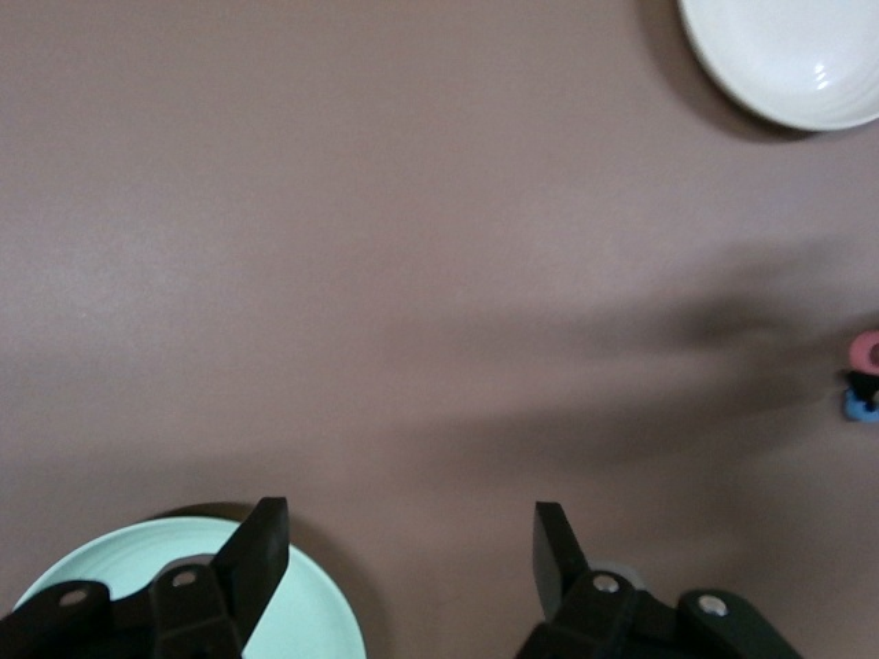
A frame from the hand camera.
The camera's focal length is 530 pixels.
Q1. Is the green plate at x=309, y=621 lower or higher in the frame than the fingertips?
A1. lower

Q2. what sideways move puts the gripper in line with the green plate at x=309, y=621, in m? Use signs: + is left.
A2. +0.071

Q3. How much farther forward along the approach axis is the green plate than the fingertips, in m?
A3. 0.146

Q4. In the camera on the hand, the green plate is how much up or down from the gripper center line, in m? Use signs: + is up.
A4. -0.124

